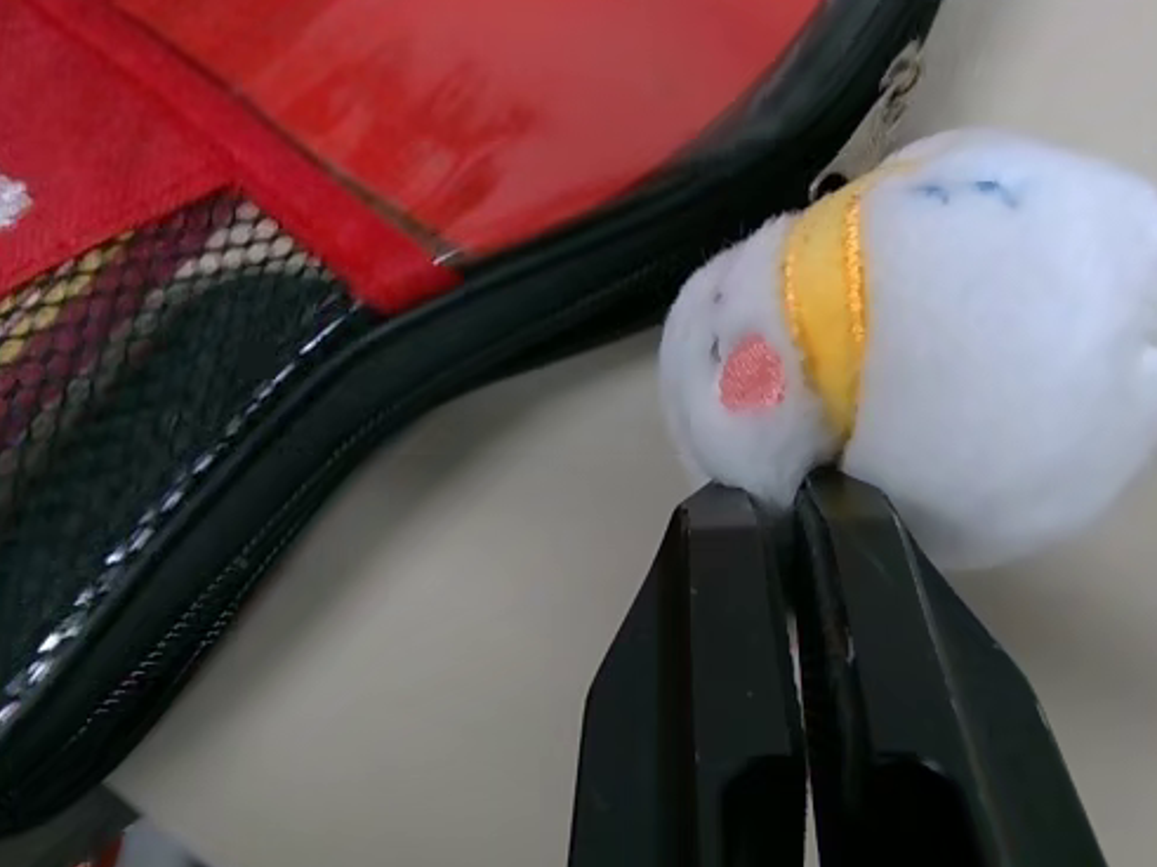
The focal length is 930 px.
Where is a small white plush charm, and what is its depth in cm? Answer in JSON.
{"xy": [950, 335], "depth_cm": 8.5}
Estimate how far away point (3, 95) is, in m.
0.163
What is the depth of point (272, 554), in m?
0.145
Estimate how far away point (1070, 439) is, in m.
0.086
